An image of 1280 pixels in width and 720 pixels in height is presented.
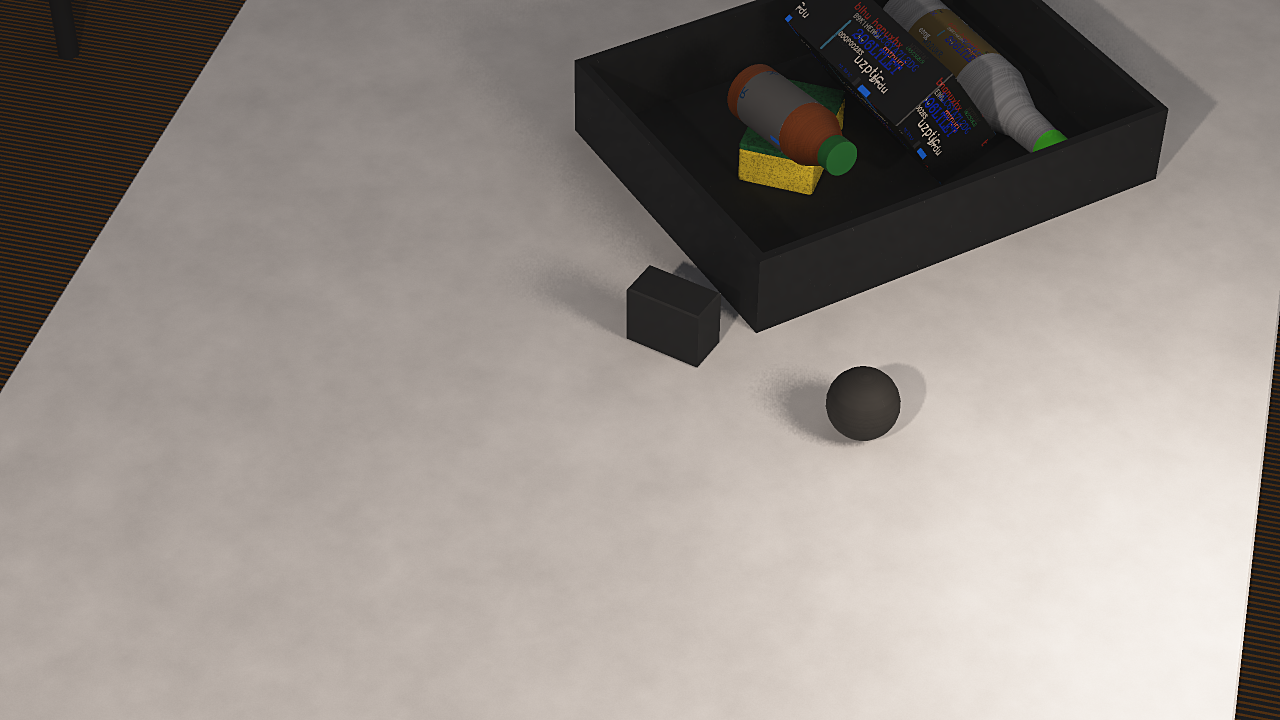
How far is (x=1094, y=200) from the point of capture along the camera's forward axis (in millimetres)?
2204

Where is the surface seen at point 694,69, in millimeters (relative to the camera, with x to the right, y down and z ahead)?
(48, -254, 2289)

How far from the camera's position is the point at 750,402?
6.640 feet

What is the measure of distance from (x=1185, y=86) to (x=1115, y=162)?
0.182m

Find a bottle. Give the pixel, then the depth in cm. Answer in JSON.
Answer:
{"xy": [977, 71], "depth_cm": 224.0}

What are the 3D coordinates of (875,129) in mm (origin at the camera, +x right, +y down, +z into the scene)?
(205, -200, 2271)

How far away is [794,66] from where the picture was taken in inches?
92.01

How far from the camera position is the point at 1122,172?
2.200 metres

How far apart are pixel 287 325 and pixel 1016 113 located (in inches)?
25.26

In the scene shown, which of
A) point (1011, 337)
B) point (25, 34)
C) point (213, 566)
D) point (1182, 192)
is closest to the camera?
point (213, 566)

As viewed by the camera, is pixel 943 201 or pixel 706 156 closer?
pixel 943 201

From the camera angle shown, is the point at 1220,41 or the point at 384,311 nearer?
the point at 384,311

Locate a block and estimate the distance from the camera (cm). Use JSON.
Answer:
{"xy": [673, 316], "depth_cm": 202.9}

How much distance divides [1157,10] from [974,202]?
403 millimetres

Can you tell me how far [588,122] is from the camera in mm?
2240

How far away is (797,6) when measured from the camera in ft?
7.568

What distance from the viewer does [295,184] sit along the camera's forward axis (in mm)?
2214

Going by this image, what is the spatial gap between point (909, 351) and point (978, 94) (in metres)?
0.286

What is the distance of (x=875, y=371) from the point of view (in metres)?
1.971
